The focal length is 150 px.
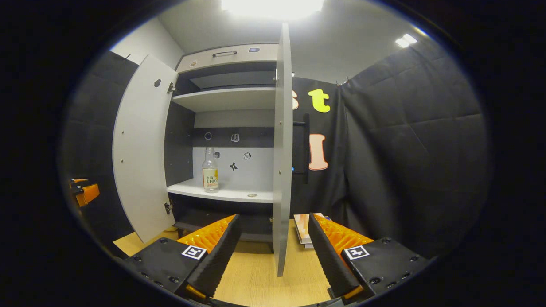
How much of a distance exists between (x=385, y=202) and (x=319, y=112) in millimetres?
972

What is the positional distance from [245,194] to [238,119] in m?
0.48

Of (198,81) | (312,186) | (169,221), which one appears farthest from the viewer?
(312,186)

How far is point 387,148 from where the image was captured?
2.256 feet

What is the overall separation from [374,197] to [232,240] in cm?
101.9

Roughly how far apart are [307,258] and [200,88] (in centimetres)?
122.1

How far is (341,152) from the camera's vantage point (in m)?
1.12

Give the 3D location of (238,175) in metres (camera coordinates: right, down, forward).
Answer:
(-0.201, 0.145, 0.783)

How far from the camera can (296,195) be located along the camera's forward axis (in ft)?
3.30

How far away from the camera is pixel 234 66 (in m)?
0.51

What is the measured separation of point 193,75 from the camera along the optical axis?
1.727 ft

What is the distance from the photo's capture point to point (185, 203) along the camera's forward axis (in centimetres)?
62.1

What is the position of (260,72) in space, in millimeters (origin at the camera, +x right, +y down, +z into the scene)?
(-62, -459, 588)

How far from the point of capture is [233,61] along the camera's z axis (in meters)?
0.48

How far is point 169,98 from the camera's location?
454 millimetres

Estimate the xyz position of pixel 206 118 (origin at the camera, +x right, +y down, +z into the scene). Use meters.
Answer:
(-0.403, -0.245, 0.755)

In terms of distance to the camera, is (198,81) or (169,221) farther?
(198,81)

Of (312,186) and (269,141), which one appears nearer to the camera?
(269,141)

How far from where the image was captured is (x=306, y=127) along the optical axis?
26.6 centimetres

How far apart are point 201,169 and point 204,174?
11.19 inches

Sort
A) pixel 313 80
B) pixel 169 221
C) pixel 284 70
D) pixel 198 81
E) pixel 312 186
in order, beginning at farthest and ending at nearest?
1. pixel 313 80
2. pixel 312 186
3. pixel 198 81
4. pixel 169 221
5. pixel 284 70

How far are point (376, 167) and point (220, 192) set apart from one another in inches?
38.16

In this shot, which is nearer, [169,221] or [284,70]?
[284,70]
